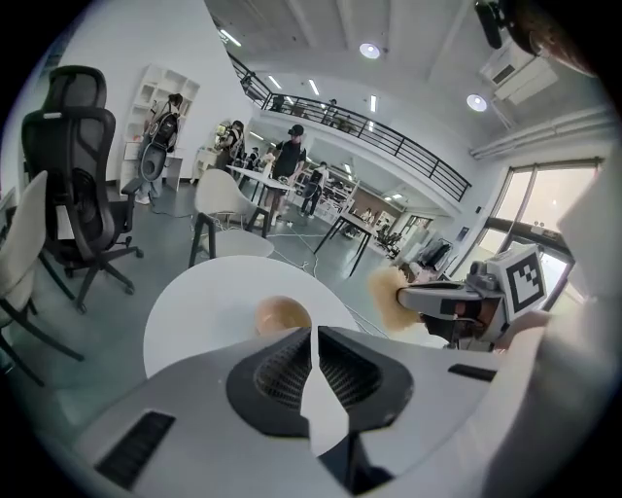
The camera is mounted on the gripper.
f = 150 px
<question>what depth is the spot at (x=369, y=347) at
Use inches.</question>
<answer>I'd say 2.6 in.</answer>
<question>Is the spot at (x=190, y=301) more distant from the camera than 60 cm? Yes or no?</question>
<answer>no</answer>
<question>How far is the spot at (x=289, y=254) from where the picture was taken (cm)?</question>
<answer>195.5 cm, roughly.</answer>
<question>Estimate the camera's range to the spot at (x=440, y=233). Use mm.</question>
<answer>It's about 3736 mm away.</answer>
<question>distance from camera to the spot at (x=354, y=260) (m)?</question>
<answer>Estimated at 2.842 m.</answer>
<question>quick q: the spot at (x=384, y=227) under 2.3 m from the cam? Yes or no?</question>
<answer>no</answer>
